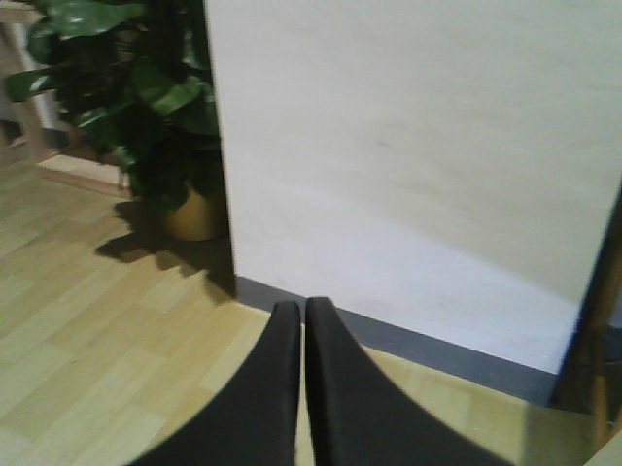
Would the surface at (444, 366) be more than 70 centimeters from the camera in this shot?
Yes
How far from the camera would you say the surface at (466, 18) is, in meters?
Roughly 0.889 meters.
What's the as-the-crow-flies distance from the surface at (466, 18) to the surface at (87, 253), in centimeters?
Approximately 152.2 centimeters.
